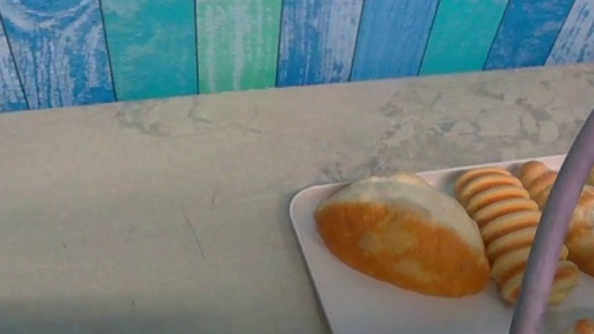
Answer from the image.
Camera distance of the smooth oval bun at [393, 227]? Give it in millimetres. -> I'd estimate 415 mm.
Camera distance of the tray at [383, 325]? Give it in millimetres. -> I'd estimate 415 mm.
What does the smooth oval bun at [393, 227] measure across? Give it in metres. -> Roughly 0.088 m.
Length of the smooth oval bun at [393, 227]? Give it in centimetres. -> Around 14.4 cm long.
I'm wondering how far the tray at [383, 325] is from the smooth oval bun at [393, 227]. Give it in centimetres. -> Just about 7.7 cm.
